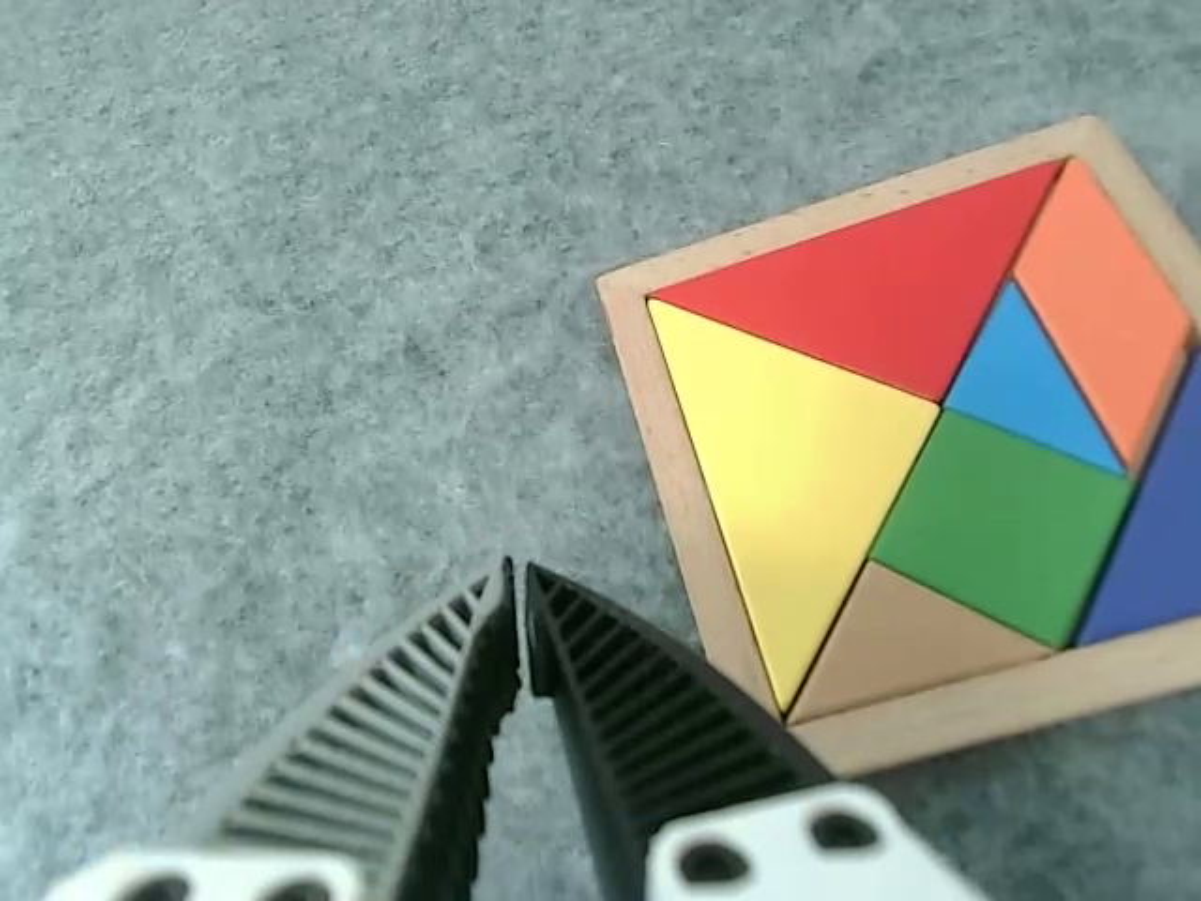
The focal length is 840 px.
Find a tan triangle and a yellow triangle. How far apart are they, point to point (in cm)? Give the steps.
Tan triangle: at (903, 639), depth: about 15.5 cm
Yellow triangle: at (807, 445), depth: about 17.4 cm
Offset in the image plane: about 3.8 cm
Depth offset = 17.4 - 15.5 = 1.9 cm
Straight-line distance = sqrt(offset in the image plane^2 + depth offset^2) = sqrt(3.8^2 + 1.9^2) = 4.2 cm
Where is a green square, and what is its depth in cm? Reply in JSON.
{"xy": [1003, 524], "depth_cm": 15.9}
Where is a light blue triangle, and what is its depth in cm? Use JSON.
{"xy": [1016, 383], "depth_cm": 17.1}
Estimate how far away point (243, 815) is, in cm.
8.0
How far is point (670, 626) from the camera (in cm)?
17.6
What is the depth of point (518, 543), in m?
0.190
